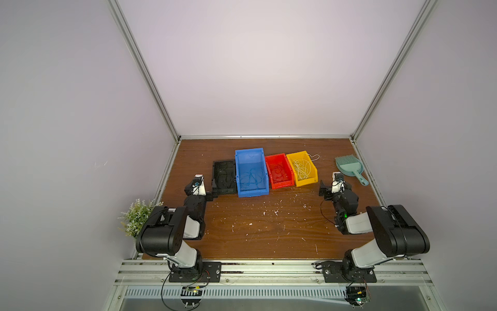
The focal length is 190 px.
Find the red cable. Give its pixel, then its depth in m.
(278, 174), 1.054 m
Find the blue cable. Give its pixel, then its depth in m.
(254, 178), 1.037 m
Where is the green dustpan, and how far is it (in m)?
(346, 165), 1.076 m
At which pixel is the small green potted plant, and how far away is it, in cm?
(133, 219), 72.2 cm
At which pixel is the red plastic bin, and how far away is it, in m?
(281, 176), 1.041 m
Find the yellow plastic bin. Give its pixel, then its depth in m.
(306, 173), 1.045 m
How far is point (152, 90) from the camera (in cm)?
98.0
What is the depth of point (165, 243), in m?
0.452
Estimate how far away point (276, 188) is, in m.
0.982
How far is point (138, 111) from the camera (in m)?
1.075
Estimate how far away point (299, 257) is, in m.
0.787
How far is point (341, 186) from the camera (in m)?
0.799
